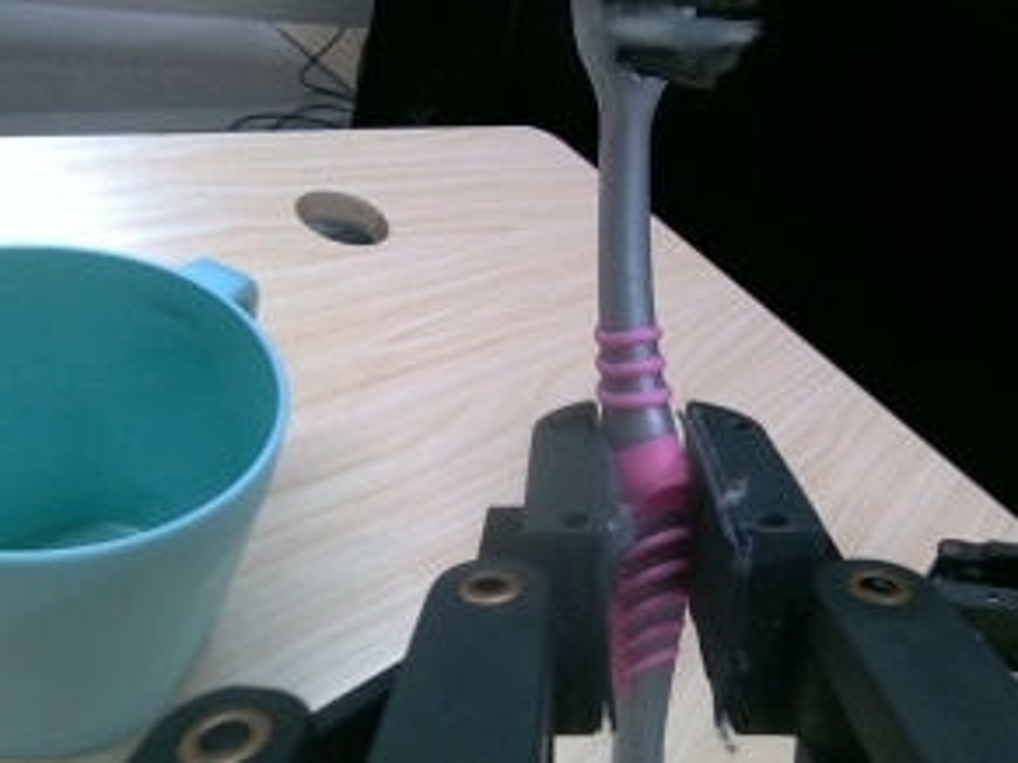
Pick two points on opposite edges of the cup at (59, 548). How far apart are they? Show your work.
Actual size ≈ 12.0 cm
Edges: (59, 250), (59, 754)
Apparent size = 754 - 250 = 504 px
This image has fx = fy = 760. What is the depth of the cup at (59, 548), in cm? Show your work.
Depth = focal length · actual size / apparent size = 760 · 12.0 / 504 = 18.1 cm
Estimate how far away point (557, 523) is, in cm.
7.7
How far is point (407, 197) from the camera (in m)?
0.450
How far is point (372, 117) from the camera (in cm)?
138.1
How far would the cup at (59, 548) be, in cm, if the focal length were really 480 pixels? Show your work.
Depth = focal length · actual size / apparent size = 480 · 12.0 / 504 = 11.4 cm
